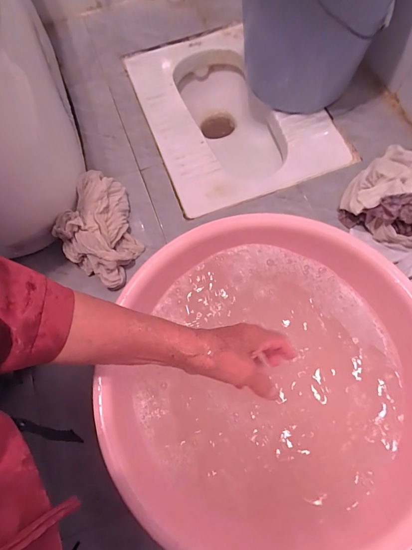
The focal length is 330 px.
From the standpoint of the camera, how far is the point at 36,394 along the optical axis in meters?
0.566

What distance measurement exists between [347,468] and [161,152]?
70.0 centimetres

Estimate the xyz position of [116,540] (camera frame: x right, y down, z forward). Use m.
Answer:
(-0.136, 0.405, 0.504)

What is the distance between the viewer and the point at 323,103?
30.25 inches

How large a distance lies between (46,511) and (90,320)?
0.152m

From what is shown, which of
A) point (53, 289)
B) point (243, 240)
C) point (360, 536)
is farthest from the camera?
point (243, 240)

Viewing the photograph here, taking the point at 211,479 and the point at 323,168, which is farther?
the point at 323,168

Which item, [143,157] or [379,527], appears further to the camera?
[143,157]

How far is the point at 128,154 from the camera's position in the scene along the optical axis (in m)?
0.787

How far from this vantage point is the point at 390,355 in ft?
1.583

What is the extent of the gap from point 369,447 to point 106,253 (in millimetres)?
504

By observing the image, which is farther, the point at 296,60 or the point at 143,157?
the point at 143,157

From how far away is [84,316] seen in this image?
308 mm

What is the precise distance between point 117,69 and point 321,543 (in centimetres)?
106.8

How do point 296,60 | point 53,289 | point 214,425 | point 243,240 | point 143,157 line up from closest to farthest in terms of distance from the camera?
point 53,289, point 214,425, point 243,240, point 296,60, point 143,157

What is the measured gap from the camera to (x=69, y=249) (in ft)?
2.074

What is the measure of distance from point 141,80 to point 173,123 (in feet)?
0.566

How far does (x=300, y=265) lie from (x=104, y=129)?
591 millimetres

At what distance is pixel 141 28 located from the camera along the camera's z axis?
0.947 m

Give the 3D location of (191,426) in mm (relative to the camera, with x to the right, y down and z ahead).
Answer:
(-21, 212, 462)

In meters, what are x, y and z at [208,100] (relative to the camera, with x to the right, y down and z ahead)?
(0.007, -0.521, 0.986)

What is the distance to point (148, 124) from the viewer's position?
0.814m

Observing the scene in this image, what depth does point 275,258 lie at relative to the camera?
1.730 ft
